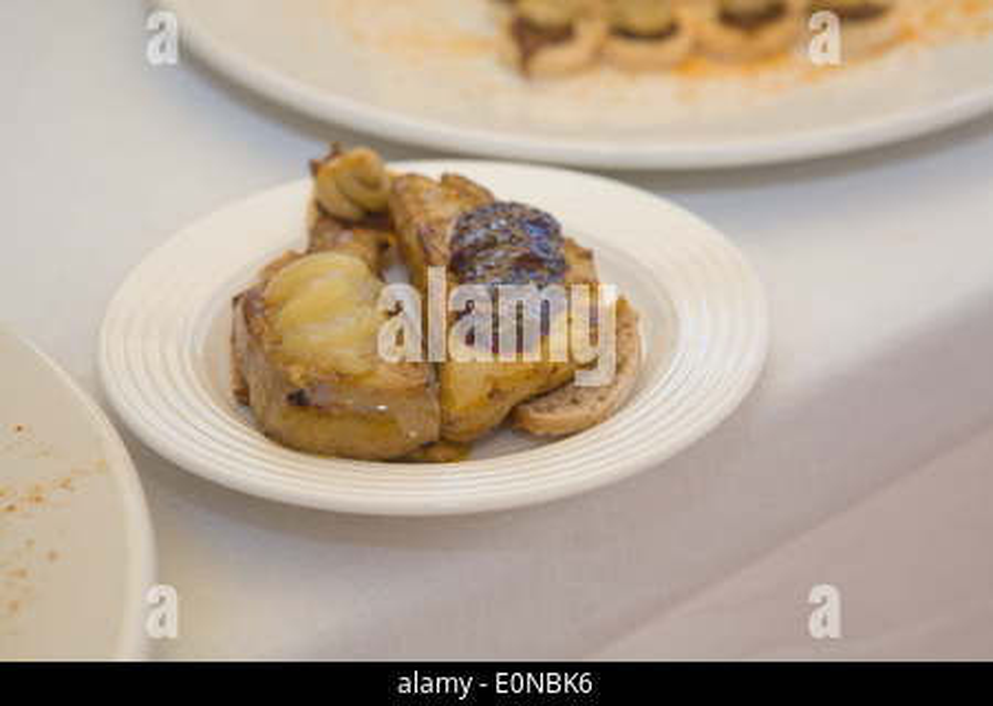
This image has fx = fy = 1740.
How much length does the food portion on plate located at (426,329) have? Measure in mm.
Answer:
110
Give an estimate of the distance between the toasted bread located at (588,398) and the food portion on plate located at (426,329). Measure in mm.
Answer:
55
Quick one: depth of the food portion on plate located at (426,329)? Measure in mm.
Answer:
502
